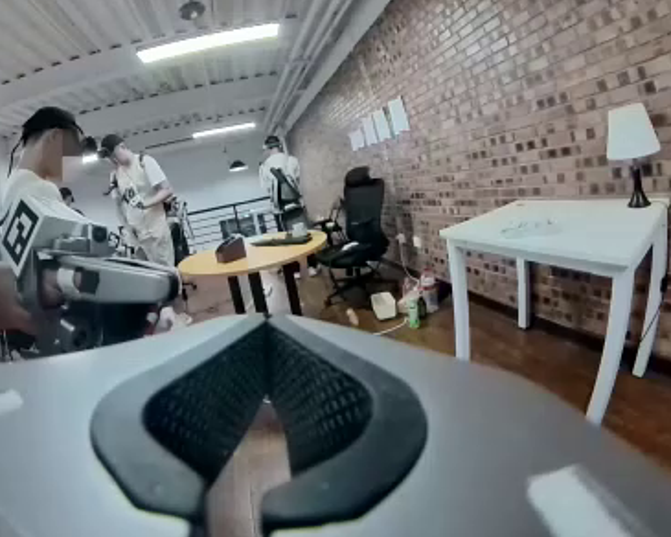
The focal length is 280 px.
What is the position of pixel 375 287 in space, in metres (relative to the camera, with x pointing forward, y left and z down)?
(2.612, -0.362, 0.176)

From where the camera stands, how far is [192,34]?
1.872 metres

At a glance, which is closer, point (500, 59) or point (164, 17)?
point (500, 59)

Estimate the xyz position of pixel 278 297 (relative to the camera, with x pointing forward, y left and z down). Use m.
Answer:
(2.903, 0.575, 0.308)

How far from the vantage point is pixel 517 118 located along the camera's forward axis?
4.057 ft

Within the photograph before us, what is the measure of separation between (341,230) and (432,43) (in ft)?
5.878

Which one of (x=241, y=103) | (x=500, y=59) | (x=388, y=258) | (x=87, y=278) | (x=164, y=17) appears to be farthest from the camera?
(x=241, y=103)

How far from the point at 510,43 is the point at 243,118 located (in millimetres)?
4220

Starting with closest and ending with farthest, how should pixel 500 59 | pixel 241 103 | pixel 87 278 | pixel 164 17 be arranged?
pixel 87 278 < pixel 500 59 < pixel 164 17 < pixel 241 103

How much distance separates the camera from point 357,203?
8.387 ft

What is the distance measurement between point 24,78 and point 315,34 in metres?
3.374

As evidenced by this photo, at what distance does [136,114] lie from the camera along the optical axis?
3.080m

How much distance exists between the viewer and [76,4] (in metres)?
0.843

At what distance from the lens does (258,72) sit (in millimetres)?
3378

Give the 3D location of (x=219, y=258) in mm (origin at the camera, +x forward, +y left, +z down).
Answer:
(1519, 657, -35)

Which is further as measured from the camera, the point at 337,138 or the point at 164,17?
the point at 337,138

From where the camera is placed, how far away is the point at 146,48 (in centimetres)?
125.3

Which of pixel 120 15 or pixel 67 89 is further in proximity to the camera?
pixel 67 89

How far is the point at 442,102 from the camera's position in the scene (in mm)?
1634

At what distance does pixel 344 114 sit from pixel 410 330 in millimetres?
2431

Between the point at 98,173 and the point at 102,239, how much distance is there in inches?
203.82

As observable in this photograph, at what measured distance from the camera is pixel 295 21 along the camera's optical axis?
2216 millimetres

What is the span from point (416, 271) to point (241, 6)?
3.109 meters
